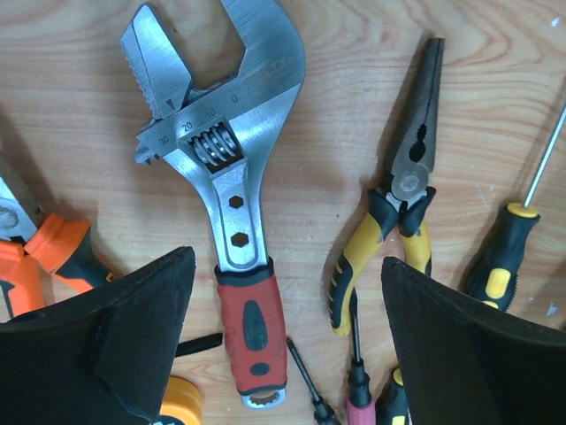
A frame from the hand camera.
Suppose a check flags an error unless the tape measure sits right of the gripper from the camera's view. Would the check pass? No.
If the gripper visits the tape measure and then comes home, is the homeward part of the trip rightward as seen from the wrist camera? Yes.
If the image is split into two equal columns numbered 0 and 1 from the left, which holds the handle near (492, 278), column 1 or column 0? Column 1.
Turning the photo 90 degrees so its right edge becomes the bottom, would the handle be above or below the gripper? Below.
